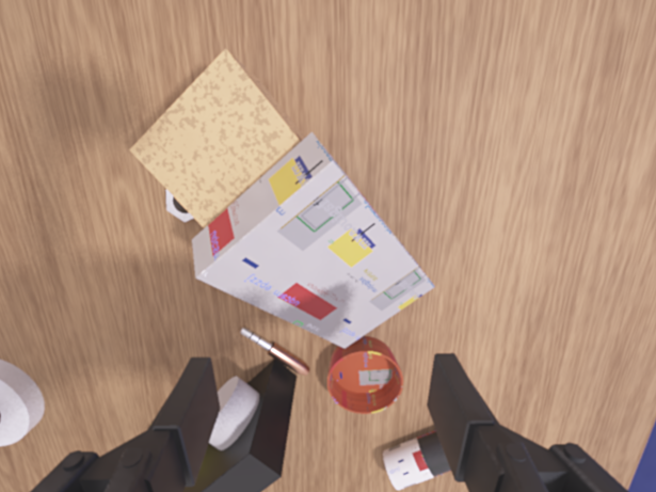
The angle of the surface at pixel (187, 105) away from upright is 90°.
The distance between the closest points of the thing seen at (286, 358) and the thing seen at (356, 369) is 0.7 in.
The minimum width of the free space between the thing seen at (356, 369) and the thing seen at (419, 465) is 2.4 in.
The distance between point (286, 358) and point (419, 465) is 6.0 in.
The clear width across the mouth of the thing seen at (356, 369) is 2.3 in.
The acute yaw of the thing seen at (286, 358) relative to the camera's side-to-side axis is 37°.
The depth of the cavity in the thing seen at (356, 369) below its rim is 0.8 in.
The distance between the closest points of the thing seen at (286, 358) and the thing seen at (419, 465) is 4.4 in.
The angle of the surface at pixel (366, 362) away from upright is 90°.
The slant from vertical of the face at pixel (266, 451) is 0°.
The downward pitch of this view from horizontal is 73°.
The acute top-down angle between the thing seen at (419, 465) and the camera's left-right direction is 29°.
